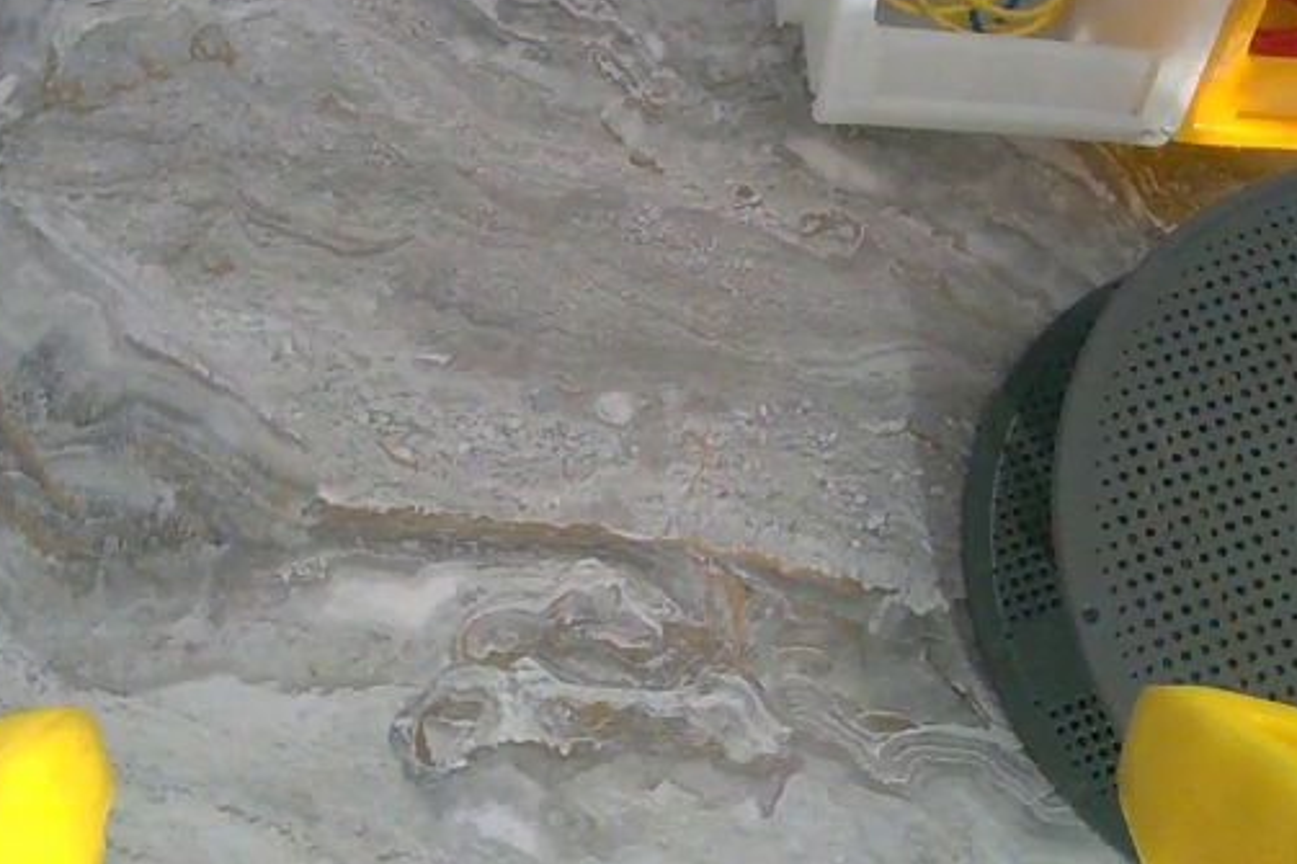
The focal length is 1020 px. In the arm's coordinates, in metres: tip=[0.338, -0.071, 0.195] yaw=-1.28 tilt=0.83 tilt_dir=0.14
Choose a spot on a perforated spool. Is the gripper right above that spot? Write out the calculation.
Perforated spool: pixel (1238, 478)
Where the gripper would land: (490, 764)
Gap right in the image ≈ 0.173 m
Gap up in the image ≈ 0.064 m
Image right, in the arm's axes = (cos(yaw), sin(yaw)) = (cos(-1.28), sin(-1.28)) = (0.287, -0.958)
Image up, in the arm's axes = (-sin(yaw), cos(yaw)) = (0.958, 0.287)
Move = gap right * image right + gap up * image up = 0.173 * (0.287, -0.958) + 0.064 * (0.958, 0.287) = (0.111, -0.147) m
Goal = tip + move = (0.338, -0.071) + (0.111, -0.147) = (0.449, -0.218) m
Length of the move = sqrt(0.111^2 + (-0.147)^2) = 0.184 m
Lined up (within 0.02 m)? 0.184 >= 0.02, so no
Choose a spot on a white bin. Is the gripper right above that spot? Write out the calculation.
White bin: pixel (994, 83)
Where the gripper would land: (490, 764)
Gap right in the image ≈ 0.141 m
Gap up in the image ≈ 0.194 m
Image right, in the arm's axes = (cos(yaw), sin(yaw)) = (cos(-1.28), sin(-1.28)) = (0.287, -0.958)
Image up, in the arm's axes = (-sin(yaw), cos(yaw)) = (0.958, 0.287)
Move = gap right * image right + gap up * image up = 0.141 * (0.287, -0.958) + 0.194 * (0.958, 0.287) = (0.226, -0.079) m
Goal = tip + move = (0.338, -0.071) + (0.226, -0.079) = (0.564, -0.150) m
Length of the move = sqrt(0.226^2 + (-0.079)^2) = 0.239 m
Lined up (within 0.02 m)? 0.239 >= 0.02, so no
